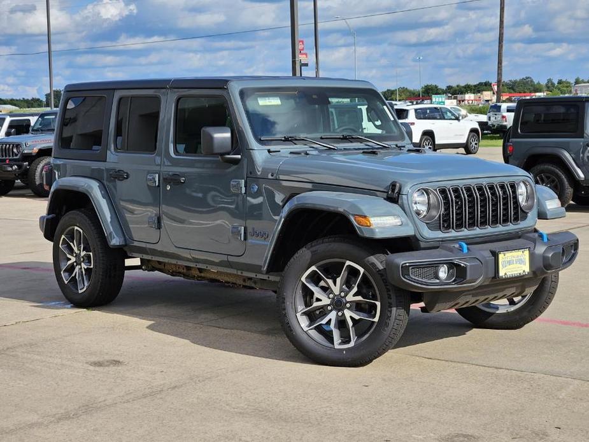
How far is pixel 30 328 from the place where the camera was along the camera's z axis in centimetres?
714

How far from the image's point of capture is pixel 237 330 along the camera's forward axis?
6.98 meters

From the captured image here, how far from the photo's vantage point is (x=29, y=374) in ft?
18.9

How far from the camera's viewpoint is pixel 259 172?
6.41m

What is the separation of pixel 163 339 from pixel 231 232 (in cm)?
92

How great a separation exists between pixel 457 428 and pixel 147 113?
393 cm

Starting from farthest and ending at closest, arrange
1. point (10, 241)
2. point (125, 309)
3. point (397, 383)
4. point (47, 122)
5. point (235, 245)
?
point (47, 122) > point (10, 241) > point (125, 309) > point (235, 245) > point (397, 383)

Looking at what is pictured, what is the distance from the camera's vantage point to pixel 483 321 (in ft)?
22.6

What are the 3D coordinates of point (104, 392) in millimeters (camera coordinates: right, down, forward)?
(-1095, 983, 5344)

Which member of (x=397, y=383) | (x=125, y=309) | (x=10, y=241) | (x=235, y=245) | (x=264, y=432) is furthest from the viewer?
(x=10, y=241)

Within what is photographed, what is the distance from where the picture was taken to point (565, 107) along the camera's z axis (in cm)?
1488

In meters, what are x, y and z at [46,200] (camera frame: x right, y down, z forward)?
(-5.47, -0.46, 20.47)

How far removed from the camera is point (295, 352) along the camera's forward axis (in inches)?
246

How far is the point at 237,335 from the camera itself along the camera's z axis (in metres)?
6.79

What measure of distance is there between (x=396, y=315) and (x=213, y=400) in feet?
4.04

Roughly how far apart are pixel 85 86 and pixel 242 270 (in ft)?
8.42

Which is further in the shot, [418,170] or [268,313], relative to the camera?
[268,313]

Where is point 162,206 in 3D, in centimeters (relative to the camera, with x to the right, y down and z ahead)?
(-101, -11, 714)

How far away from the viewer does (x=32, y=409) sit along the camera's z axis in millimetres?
5020

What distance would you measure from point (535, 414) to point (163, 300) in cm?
427

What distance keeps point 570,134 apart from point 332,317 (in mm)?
10070

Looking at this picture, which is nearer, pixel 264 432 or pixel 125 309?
pixel 264 432

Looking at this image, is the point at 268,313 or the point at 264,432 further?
the point at 268,313
